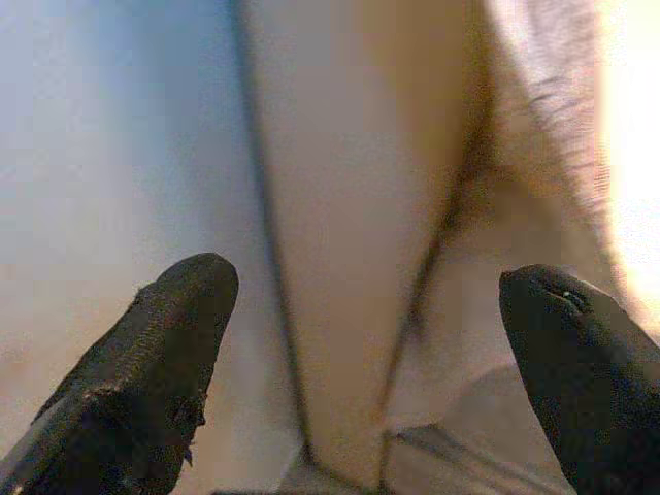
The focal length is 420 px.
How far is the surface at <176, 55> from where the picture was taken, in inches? 9.3 in
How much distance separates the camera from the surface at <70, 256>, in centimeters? 21.1 cm
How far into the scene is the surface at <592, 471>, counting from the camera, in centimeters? 6.8 cm
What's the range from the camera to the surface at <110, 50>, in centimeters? 20.2 cm
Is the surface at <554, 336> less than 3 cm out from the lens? no
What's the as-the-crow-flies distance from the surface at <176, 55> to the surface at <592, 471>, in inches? 10.2 in
